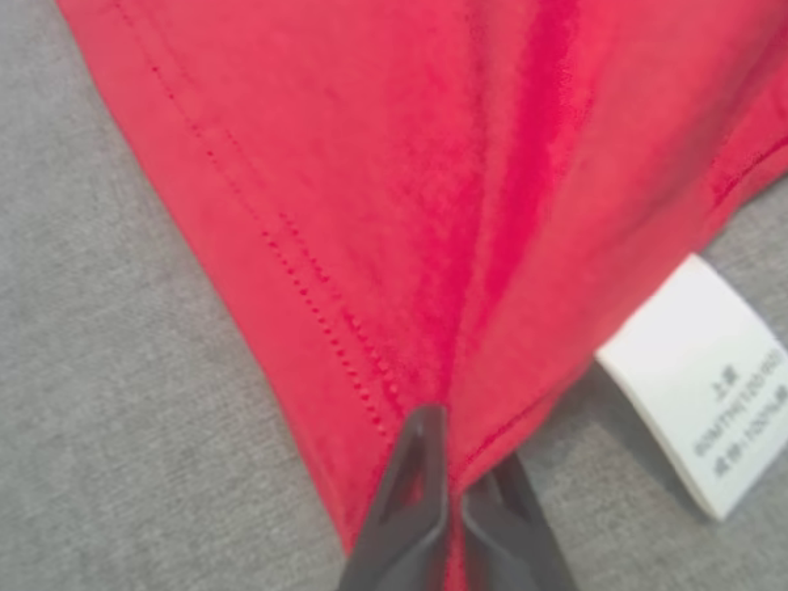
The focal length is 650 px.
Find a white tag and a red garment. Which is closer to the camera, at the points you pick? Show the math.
White tag: at (702, 366), depth ≈ 9.4 cm
Red garment: at (462, 81), depth ≈ 12.1 cm
Comparison: 9.4 < 12.1
Closer to the camera: white tag
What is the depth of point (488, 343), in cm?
9.9
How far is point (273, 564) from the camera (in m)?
0.102
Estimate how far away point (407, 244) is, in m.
0.112
